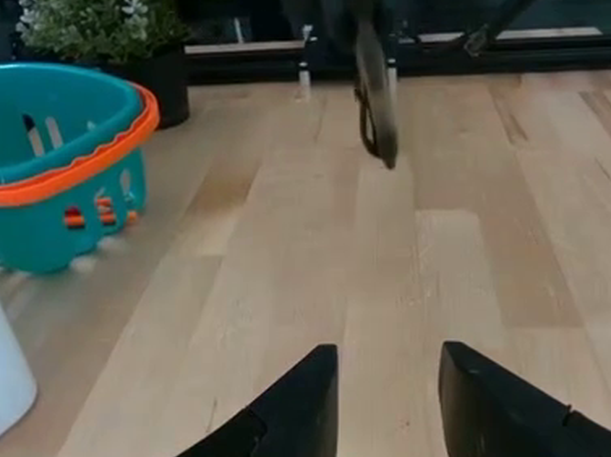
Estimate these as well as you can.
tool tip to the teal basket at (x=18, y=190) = 29.3 centimetres
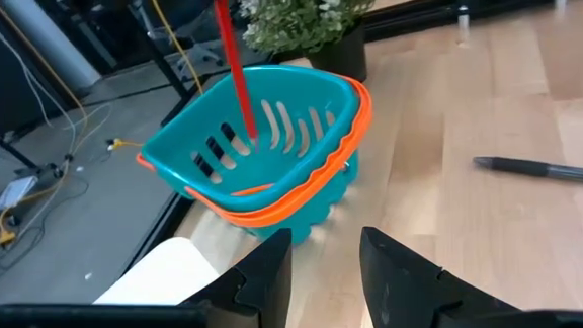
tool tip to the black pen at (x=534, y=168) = 23.8 centimetres
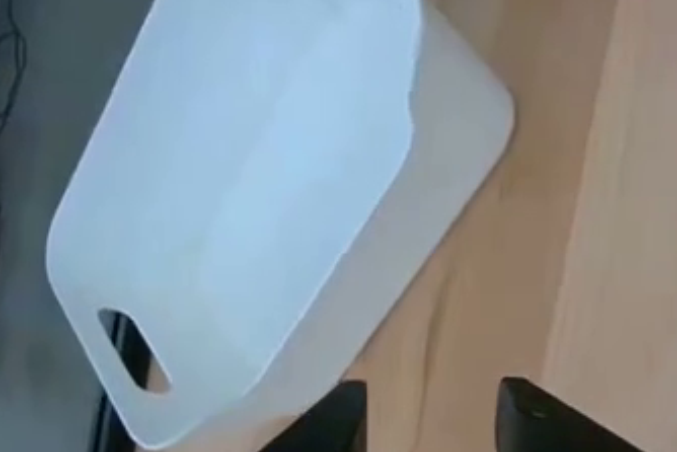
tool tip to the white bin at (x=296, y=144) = 24.5 centimetres
